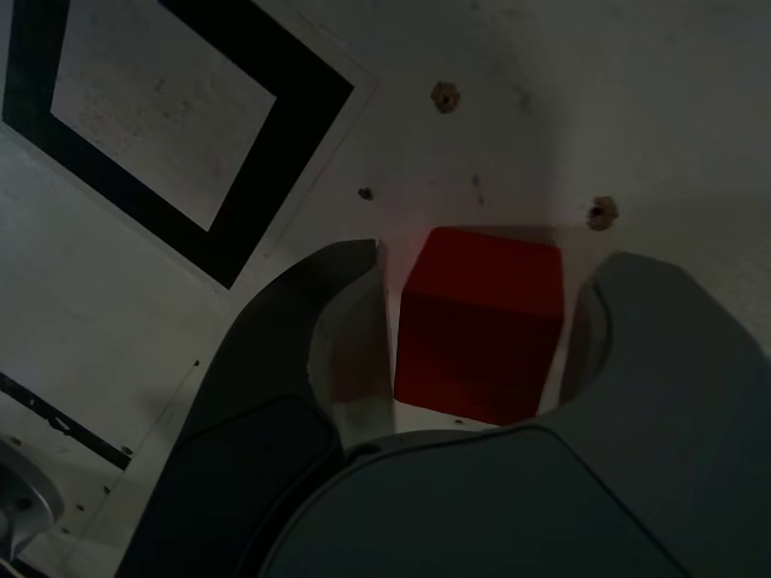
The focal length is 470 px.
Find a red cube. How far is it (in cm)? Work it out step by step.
Location: (483, 312)
Opposite edges: (400, 313), (556, 341)
Span in the image = √((556 − 400)² + (341 − 313)²) = 158 px
Real span ≈ 3.8 cm
Distance = focal length × real span / span in the image = 470 × 3.8 / 158 = 11.3 cm
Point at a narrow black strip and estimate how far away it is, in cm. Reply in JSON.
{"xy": [57, 420], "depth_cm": 28.9}
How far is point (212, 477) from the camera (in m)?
0.064
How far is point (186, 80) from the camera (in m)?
0.149
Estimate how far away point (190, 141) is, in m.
0.160
